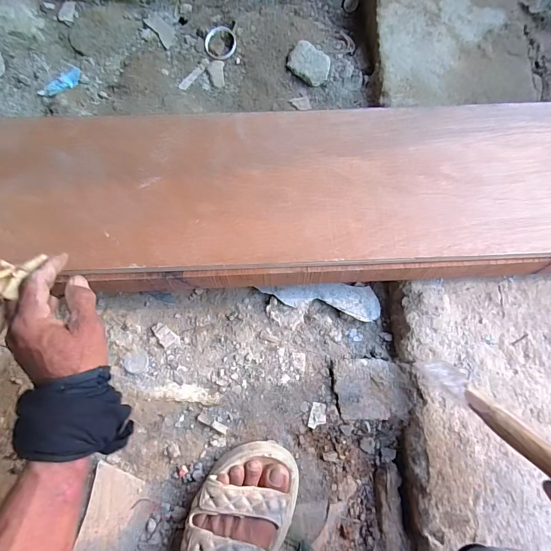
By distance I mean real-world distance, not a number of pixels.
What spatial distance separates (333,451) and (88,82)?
27.10 inches

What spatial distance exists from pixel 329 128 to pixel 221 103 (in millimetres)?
203

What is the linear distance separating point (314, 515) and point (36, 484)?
0.328 metres

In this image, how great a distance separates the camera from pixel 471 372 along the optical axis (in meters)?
0.472

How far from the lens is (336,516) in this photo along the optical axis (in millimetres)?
463

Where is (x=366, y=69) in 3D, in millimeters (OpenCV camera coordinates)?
(153, -346, 610)

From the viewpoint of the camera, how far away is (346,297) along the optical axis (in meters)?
0.516

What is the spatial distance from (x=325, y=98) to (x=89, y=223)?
415 mm

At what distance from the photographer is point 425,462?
17.66 inches

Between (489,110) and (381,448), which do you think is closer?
(381,448)

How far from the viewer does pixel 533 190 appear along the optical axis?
1.563ft

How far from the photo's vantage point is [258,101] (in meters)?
0.603

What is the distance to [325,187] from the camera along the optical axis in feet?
1.557

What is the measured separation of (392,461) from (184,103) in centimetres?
61.2

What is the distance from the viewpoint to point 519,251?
43.4 centimetres

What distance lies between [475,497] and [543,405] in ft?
0.484

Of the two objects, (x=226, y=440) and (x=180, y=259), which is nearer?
(x=180, y=259)

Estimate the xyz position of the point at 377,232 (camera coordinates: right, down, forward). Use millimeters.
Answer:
(126, -53, 446)

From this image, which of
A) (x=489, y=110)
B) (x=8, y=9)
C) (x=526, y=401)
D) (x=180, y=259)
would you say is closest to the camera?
(x=180, y=259)

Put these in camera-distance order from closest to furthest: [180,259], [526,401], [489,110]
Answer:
[180,259] < [526,401] < [489,110]

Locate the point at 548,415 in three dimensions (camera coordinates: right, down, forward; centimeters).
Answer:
(35.1, 18.0, 46.7)

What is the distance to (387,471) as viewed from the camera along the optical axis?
468mm

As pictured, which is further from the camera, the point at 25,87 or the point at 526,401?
the point at 25,87
